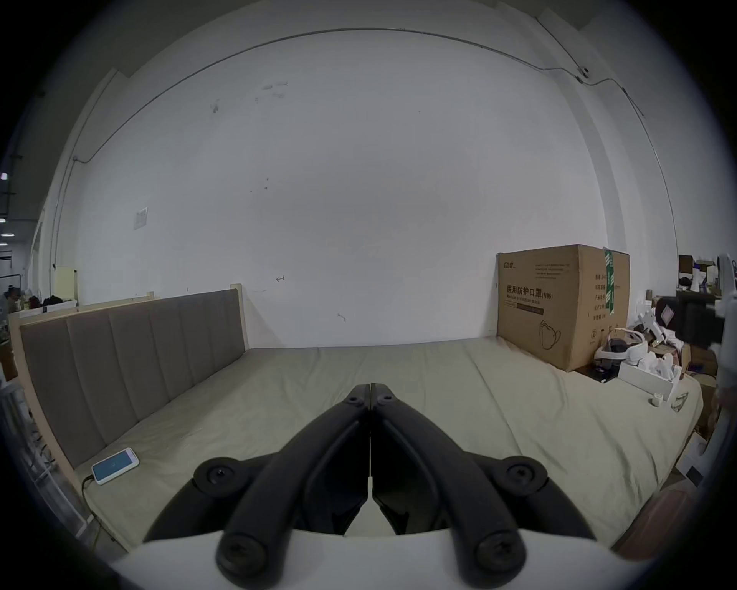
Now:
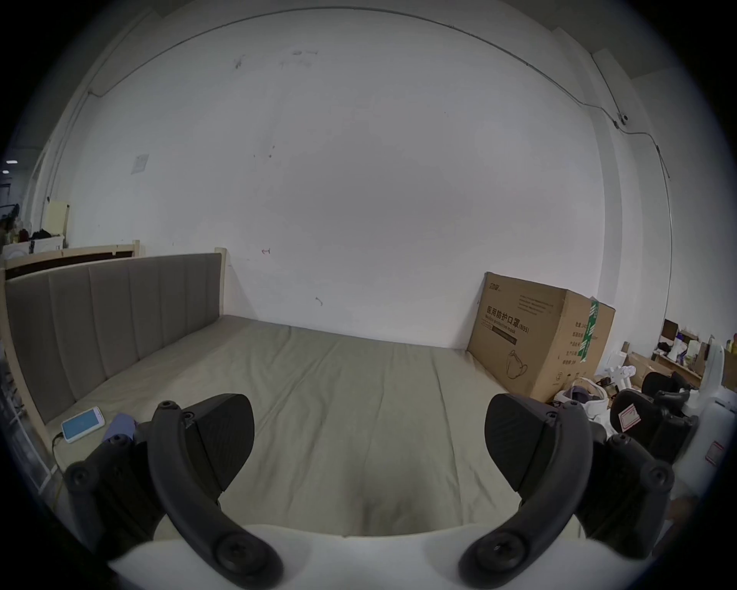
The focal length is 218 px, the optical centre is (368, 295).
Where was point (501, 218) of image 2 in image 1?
[498, 198]
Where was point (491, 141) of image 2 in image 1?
[469, 128]
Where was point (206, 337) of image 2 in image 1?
[236, 370]
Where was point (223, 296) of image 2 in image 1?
[246, 331]
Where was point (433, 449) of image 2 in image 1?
[489, 431]
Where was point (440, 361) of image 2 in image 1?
[473, 351]
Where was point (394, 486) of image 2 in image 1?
hidden
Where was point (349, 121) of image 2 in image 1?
[332, 141]
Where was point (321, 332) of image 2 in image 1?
[349, 347]
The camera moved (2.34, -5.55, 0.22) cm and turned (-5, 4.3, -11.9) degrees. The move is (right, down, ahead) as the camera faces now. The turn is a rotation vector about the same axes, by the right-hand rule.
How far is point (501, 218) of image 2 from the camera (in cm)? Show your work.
Same point in image 1: (498, 198)
Lens distortion: too large to triangulate
Depth: about 112.4 cm
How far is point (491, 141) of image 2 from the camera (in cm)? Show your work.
Same point in image 1: (469, 128)
Lens distortion: too large to triangulate
Depth: about 102.4 cm
